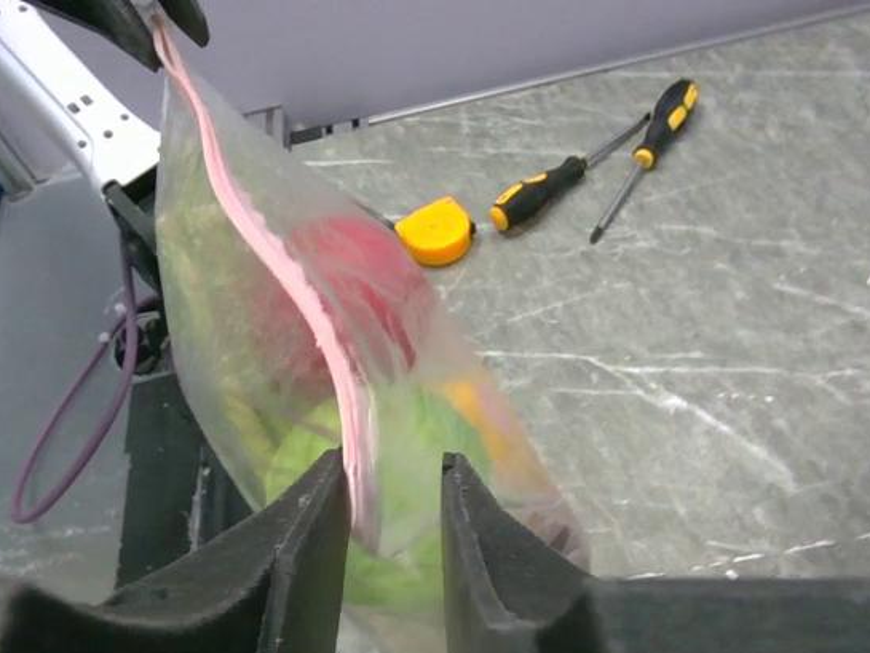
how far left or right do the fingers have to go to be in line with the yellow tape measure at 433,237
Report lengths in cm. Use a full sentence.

The lateral offset of the yellow tape measure at 433,237 from the gripper fingertips is 1.6 cm to the right.

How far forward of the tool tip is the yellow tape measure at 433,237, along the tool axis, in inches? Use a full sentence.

Depth-wise, along the approach, the yellow tape measure at 433,237 lies in front of the fingers by 14.9 in.

